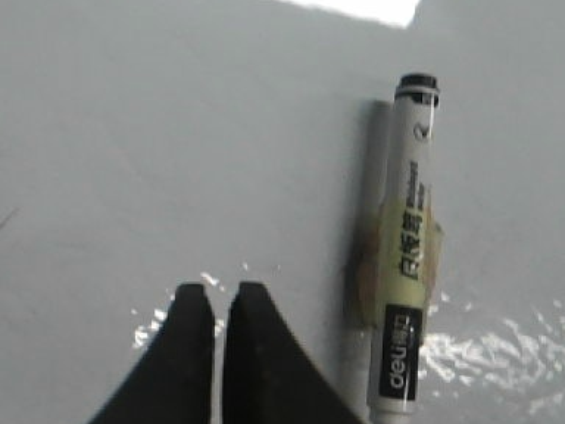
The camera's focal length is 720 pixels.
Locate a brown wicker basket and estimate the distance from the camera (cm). No brown wicker basket in this image.
Point to the marker. <399, 255>
